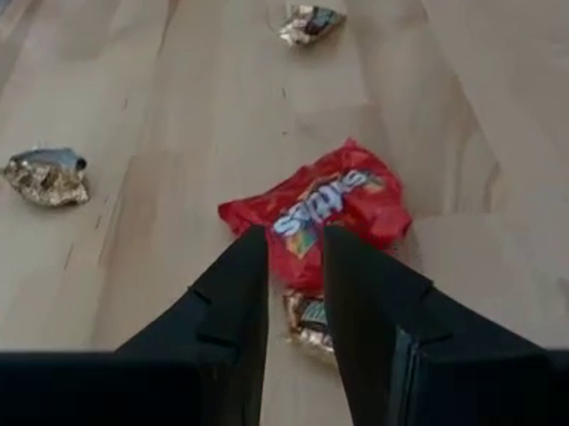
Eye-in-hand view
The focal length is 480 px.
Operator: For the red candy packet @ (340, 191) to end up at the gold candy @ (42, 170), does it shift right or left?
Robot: left
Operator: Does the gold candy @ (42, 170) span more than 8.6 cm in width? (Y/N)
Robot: N
